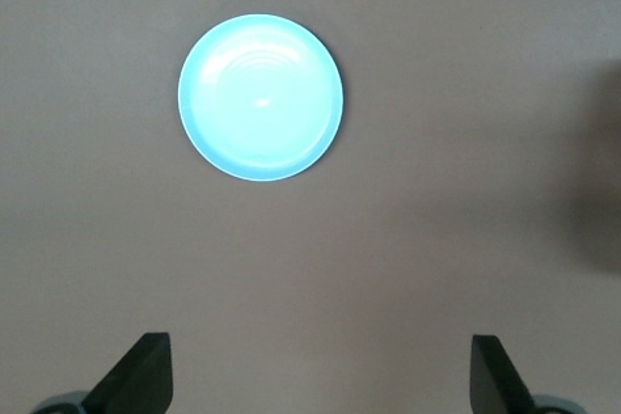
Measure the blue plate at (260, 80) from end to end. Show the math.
True size: about 18.5 cm
Opposite edges: (260, 15), (260, 180)
Size in the image = 180 - 15 = 165 px
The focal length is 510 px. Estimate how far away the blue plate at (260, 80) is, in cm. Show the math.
Distance from the camera = focal length * true size / size in the image = 510 * 18.5 / 165 = 57.2 cm
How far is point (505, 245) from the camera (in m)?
0.610
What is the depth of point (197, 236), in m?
0.618
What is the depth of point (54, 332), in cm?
64.5
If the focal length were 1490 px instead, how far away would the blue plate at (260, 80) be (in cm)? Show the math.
Distance from the camera = focal length * true size / size in the image = 1490 * 18.5 / 165 = 167.1 cm
